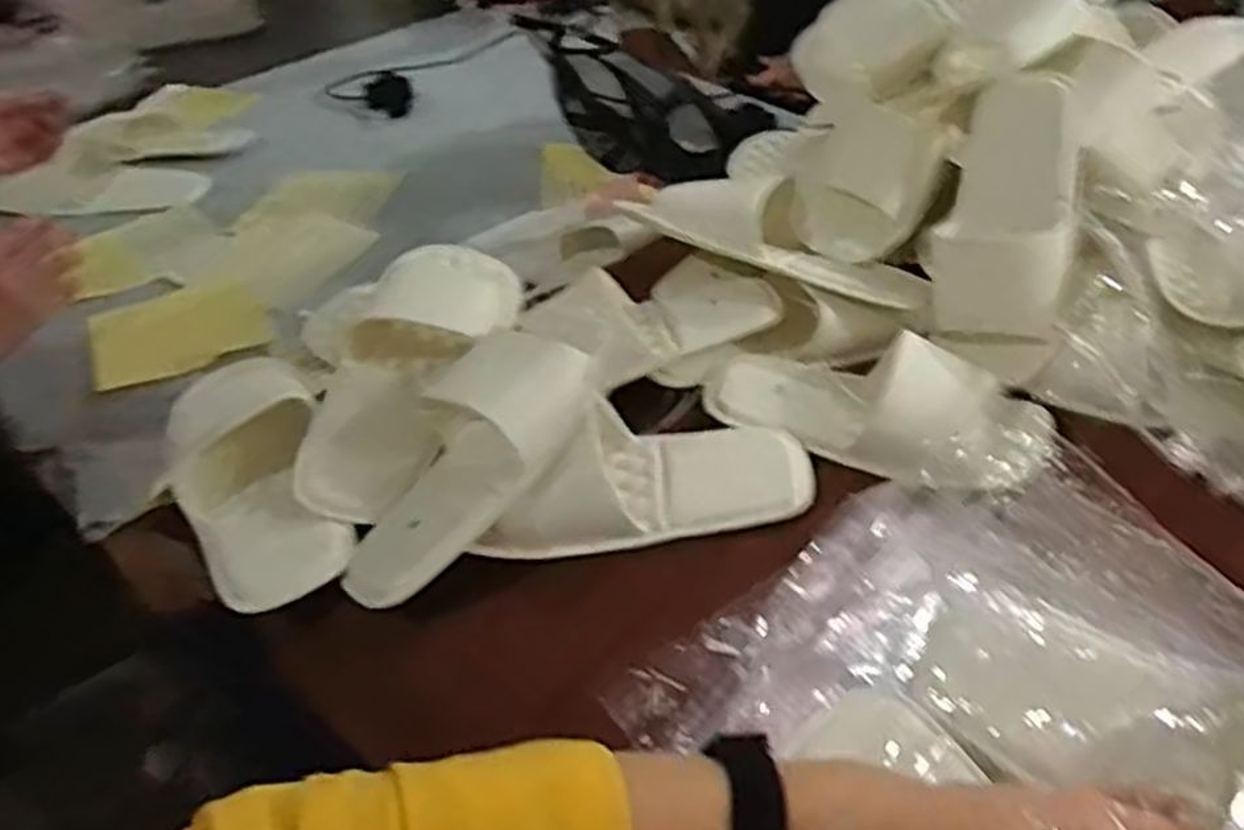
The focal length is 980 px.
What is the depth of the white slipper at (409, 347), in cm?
66.9
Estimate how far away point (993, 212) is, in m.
0.70
